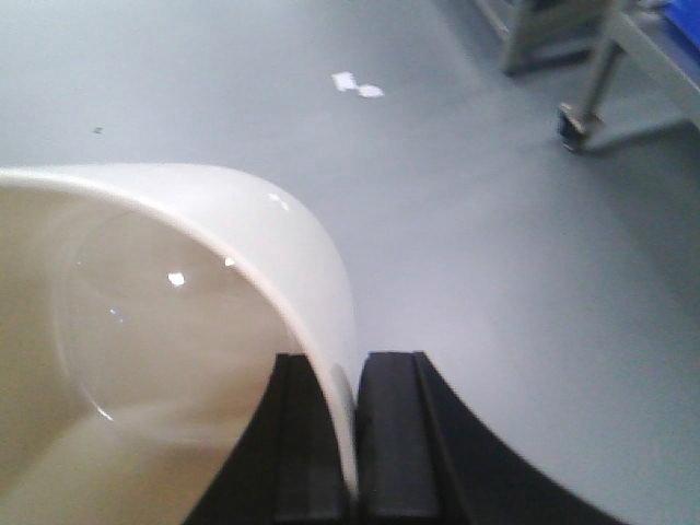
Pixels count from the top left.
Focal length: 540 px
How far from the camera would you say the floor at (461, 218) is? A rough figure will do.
Roughly 1.3m.

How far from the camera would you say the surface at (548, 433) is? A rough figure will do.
Roughly 1.0m.

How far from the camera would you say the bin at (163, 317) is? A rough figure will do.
Roughly 0.2m.

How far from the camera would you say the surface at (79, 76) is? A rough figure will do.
Roughly 1.8m.

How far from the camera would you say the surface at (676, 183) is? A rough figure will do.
Roughly 1.3m.

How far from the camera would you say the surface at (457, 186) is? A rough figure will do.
Roughly 1.4m.

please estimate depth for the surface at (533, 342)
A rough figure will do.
Roughly 1.1m.

